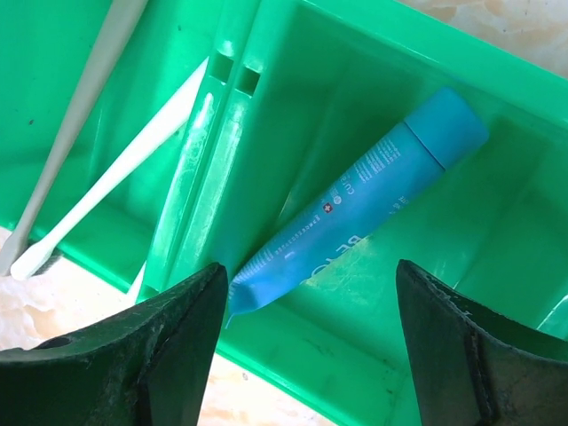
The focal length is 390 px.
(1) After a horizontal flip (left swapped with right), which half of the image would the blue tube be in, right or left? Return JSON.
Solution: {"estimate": "left"}
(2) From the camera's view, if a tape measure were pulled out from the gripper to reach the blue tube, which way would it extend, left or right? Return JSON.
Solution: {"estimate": "right"}
